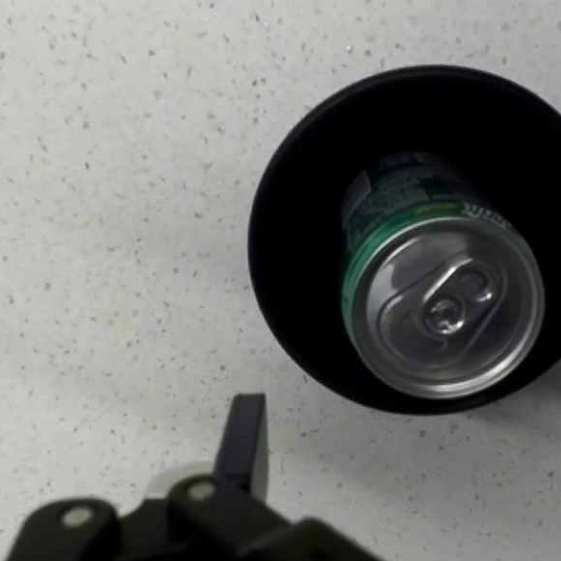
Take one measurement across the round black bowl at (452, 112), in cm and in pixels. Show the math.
Physical size ≈ 12.3 cm
Edge pixels: (429, 66), (429, 413)
Size in the image = 413 - 66 = 347 px
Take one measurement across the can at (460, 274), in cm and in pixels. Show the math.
Physical size ≈ 5.4 cm
Edge pixels: (341, 276), (539, 274)
Size in the image = √((539 - 341)² + (276 - 274)²) = 198 px
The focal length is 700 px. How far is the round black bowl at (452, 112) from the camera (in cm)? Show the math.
Depth = focal length · physical size / size in the image = 700 · 12.3 / 347 = 24.8 cm
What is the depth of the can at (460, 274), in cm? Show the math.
Depth = focal length · physical size / size in the image = 700 · 5.4 / 198 = 19.1 cm
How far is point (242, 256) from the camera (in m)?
0.310
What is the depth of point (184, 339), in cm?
32.9
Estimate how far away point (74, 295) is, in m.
0.325
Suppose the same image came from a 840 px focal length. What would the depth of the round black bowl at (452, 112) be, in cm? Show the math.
Depth = focal length · physical size / size in the image = 840 · 12.3 / 347 = 29.8 cm
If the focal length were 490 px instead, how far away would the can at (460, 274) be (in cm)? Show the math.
Depth = focal length · physical size / size in the image = 490 · 5.4 / 198 = 13.4 cm
